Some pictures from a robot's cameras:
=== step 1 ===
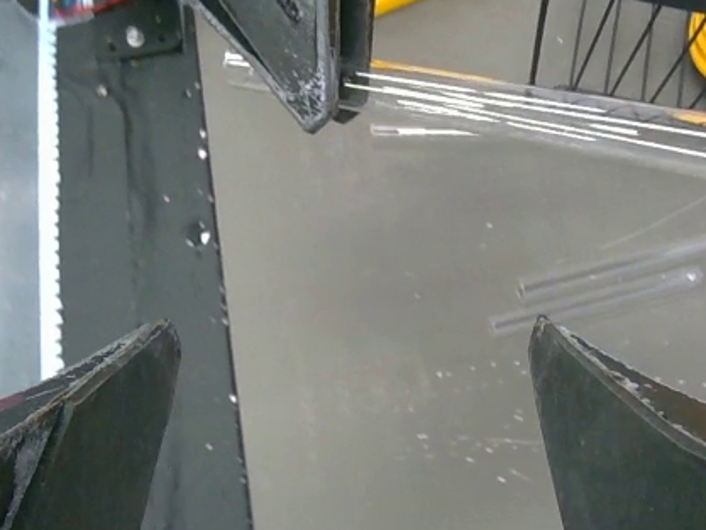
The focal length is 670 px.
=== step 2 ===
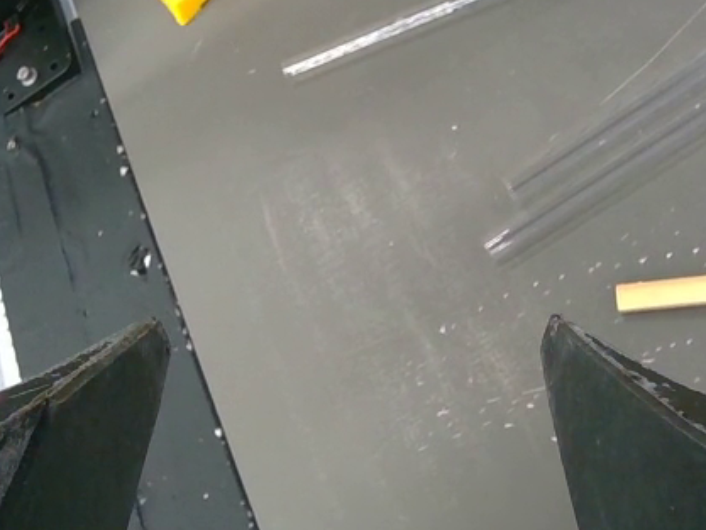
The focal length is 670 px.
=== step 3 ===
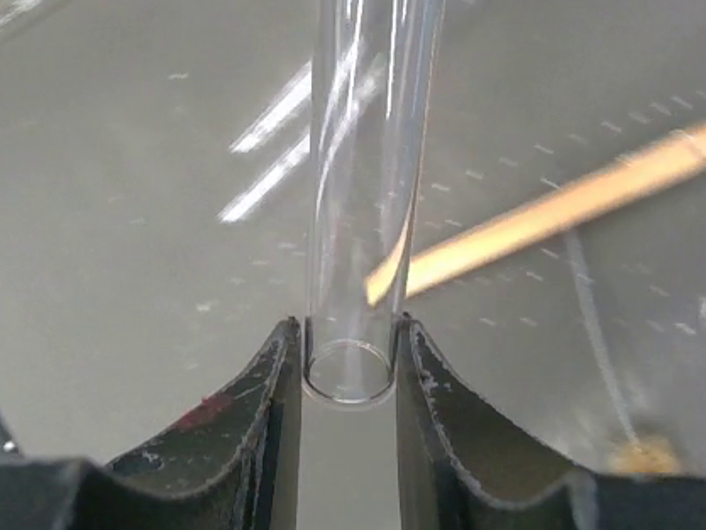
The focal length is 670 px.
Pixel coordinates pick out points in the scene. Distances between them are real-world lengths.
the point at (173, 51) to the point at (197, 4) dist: 2.5 cm
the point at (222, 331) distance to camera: 31.6 cm
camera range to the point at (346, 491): 30.3 cm
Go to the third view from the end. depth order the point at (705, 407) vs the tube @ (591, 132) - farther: the tube @ (591, 132)
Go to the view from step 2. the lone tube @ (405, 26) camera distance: 39.0 cm
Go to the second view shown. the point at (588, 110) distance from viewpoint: 33.8 cm
